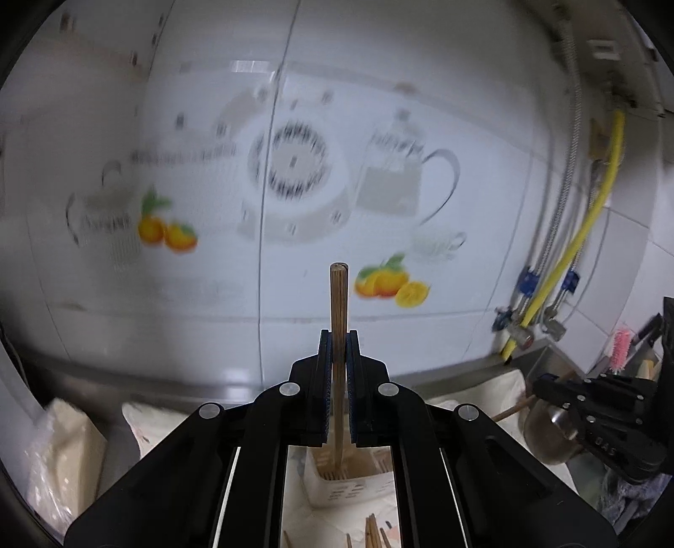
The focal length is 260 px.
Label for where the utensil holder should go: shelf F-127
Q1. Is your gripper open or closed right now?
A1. Nearly closed, around a stick

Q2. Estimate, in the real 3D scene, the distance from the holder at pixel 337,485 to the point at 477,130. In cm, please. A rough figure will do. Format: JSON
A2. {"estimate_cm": 40}

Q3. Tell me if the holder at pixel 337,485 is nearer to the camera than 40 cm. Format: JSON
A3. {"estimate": true}

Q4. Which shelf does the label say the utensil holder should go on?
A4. The label says it should go on shelf F-127.

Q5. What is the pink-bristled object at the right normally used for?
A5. Scrubbing or cleaning

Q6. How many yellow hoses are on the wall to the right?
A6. There is one yellow hose.

